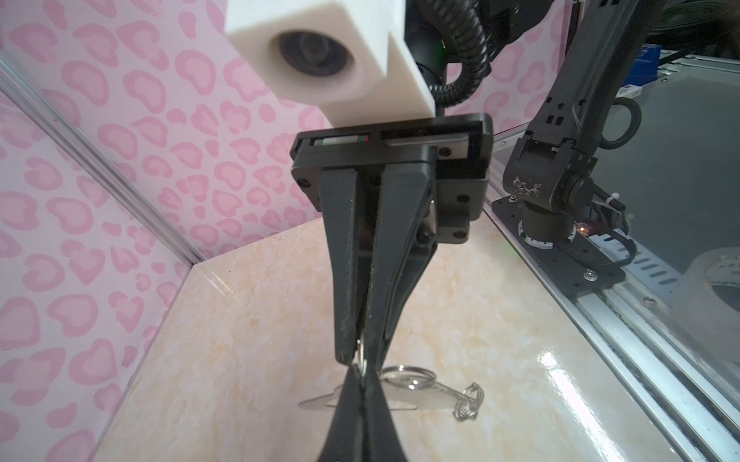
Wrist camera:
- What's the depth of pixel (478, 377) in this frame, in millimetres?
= 301
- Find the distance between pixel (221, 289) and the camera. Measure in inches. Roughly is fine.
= 23
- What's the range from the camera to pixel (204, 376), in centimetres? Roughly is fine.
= 43
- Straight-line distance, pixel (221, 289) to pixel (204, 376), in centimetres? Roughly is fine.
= 19
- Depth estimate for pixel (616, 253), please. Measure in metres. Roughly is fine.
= 0.34
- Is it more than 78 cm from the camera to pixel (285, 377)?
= no
